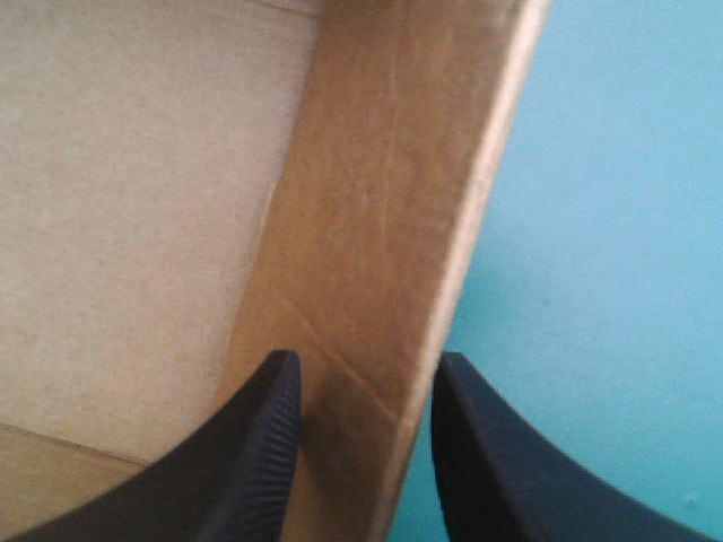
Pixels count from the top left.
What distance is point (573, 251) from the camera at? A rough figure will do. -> 18 cm.
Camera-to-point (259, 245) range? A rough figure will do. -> 19 cm.
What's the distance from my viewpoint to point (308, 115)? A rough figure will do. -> 17 cm.
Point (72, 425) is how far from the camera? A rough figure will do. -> 20 cm.
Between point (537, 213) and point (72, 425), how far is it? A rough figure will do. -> 18 cm.
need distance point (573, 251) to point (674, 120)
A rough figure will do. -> 5 cm.
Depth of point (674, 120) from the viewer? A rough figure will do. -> 18 cm.
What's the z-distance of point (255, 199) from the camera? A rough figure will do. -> 19 cm.
